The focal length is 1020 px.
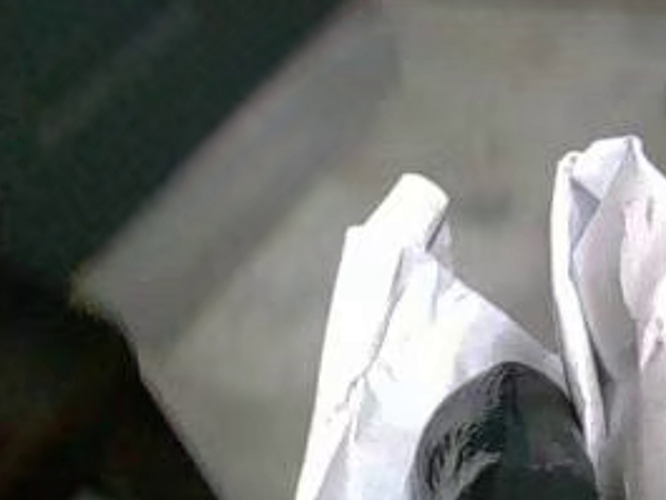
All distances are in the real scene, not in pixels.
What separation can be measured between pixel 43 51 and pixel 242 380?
0.349 metres

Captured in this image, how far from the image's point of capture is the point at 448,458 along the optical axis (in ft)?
0.272

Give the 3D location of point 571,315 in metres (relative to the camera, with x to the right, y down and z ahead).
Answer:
(0.023, 0.006, 0.097)

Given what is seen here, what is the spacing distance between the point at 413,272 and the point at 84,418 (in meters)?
0.407

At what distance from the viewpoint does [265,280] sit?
1.064m

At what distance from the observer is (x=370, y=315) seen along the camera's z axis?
0.369 feet

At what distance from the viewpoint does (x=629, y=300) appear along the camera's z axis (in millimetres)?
88

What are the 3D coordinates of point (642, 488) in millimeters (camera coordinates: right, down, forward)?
(21, 17, 68)

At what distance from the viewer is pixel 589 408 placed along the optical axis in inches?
3.45

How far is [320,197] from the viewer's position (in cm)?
112.8

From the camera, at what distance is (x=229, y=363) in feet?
3.283

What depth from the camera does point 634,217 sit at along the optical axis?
95 millimetres

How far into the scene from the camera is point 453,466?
7.9cm

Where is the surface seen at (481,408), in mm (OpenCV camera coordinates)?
(13, 14, 87)
